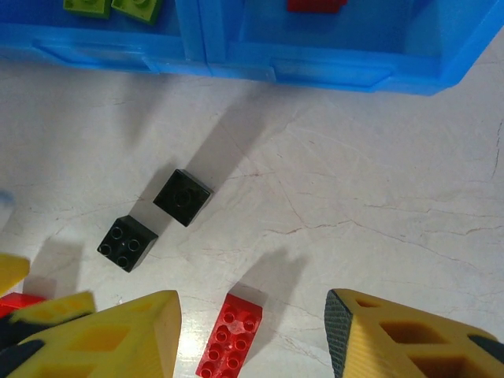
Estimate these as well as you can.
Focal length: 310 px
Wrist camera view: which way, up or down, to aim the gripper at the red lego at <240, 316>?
Shift down, then it points at the red lego at <240, 316>.
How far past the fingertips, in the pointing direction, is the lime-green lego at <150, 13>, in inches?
7.7 inches from the fingertips.
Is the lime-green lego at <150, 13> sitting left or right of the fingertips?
left
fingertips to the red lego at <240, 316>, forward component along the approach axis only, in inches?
Still 3.9 inches.
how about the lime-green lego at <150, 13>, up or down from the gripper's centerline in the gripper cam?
Up, toward the lime-green lego at <150, 13>.
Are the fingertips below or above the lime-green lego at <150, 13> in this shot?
In the shot, the fingertips are below the lime-green lego at <150, 13>.
